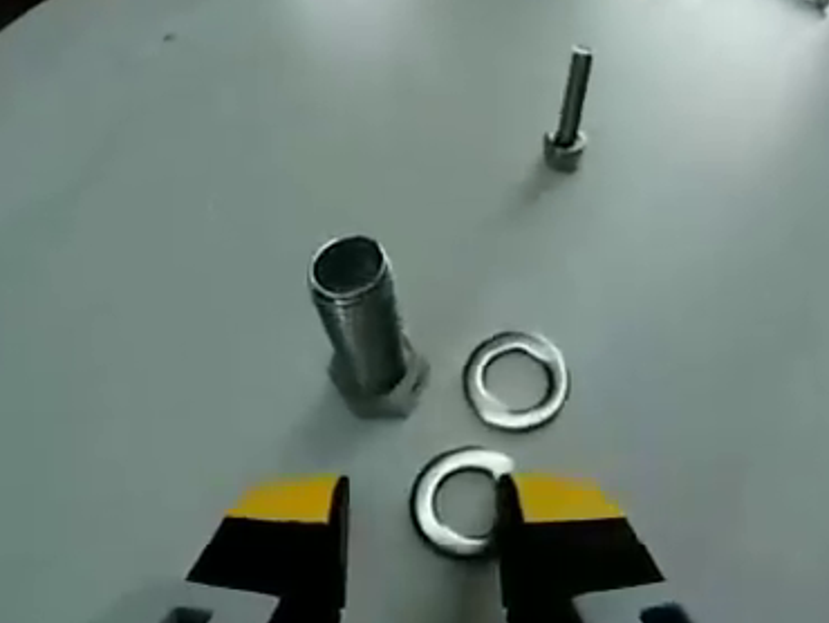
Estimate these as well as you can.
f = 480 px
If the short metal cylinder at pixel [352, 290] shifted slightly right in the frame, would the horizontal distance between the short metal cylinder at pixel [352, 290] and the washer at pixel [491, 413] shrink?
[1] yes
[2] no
1
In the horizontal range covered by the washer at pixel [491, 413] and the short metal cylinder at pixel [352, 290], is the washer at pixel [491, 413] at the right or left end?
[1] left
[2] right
2
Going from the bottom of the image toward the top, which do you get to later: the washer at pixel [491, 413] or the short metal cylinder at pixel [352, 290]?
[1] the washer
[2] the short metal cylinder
2
